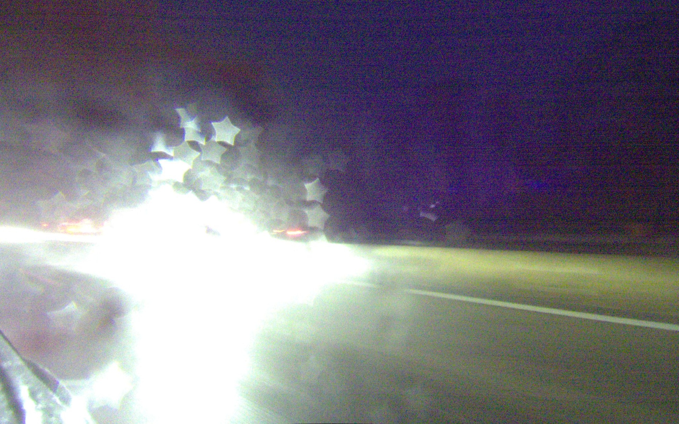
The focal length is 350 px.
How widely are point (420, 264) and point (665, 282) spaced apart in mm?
3918

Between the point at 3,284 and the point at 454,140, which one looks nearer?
the point at 3,284

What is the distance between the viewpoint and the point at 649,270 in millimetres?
5313

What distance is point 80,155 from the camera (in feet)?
12.9

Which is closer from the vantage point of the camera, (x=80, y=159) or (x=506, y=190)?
(x=80, y=159)

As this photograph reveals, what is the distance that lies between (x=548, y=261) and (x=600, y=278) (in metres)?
0.76

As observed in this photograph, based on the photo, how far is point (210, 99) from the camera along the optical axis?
139 centimetres

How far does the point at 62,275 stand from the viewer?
35.8ft

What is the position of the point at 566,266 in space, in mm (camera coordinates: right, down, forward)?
(3958, 918, 6022)

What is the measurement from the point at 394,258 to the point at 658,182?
48.9 meters

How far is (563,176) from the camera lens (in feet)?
136

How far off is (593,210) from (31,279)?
133 feet

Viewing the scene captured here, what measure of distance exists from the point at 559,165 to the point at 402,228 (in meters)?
25.9

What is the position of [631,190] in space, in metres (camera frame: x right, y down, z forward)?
(25.78, -1.71, 30.62)

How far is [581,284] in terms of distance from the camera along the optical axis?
19.1 ft

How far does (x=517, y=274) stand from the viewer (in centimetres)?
646

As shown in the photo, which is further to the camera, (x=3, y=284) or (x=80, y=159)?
(x=3, y=284)

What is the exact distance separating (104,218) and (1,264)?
830 cm

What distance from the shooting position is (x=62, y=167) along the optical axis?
13.5 ft

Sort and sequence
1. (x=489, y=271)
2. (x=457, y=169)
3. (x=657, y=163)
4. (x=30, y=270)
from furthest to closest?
1. (x=457, y=169)
2. (x=657, y=163)
3. (x=30, y=270)
4. (x=489, y=271)

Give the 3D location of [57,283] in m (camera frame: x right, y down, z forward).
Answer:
(-7.23, 1.84, 9.20)

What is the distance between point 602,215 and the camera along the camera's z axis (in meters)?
31.8

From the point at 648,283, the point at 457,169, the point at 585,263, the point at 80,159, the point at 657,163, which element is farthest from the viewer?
the point at 457,169
